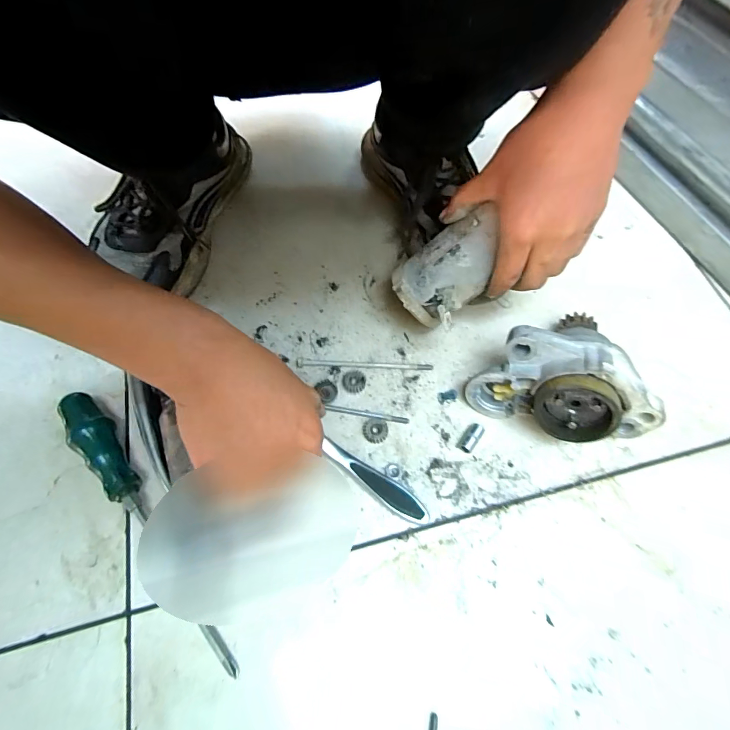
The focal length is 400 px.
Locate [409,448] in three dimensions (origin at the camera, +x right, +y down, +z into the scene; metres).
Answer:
(0.039, 0.072, 0.349)

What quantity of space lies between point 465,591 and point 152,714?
22.5 centimetres

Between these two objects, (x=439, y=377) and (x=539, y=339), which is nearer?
(x=539, y=339)

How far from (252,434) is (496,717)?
0.823ft

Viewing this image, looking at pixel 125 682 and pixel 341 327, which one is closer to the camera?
pixel 125 682

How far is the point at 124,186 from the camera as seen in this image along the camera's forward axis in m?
0.379

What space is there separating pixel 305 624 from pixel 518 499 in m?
0.192

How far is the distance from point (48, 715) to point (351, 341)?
1.122 feet

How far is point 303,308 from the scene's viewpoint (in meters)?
0.412

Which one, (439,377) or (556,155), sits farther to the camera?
(439,377)

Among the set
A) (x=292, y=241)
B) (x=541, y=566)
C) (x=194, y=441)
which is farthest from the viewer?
(x=292, y=241)

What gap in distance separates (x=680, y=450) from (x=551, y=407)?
5.38 inches

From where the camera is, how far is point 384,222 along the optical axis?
46.2 cm

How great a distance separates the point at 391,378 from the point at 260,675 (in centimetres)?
24.5

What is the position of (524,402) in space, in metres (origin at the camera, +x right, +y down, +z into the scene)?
(0.137, 0.033, 0.346)

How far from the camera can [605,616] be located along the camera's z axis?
298 millimetres

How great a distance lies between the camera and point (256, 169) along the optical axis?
19.52 inches

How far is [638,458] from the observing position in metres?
0.353

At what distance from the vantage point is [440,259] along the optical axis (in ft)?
1.104

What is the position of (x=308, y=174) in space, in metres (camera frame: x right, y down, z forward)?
(-0.071, -0.240, 0.508)

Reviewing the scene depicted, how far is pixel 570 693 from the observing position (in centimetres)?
27.7

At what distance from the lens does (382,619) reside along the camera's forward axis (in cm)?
29.4

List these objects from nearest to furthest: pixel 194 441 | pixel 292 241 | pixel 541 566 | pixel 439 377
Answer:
pixel 194 441
pixel 541 566
pixel 439 377
pixel 292 241
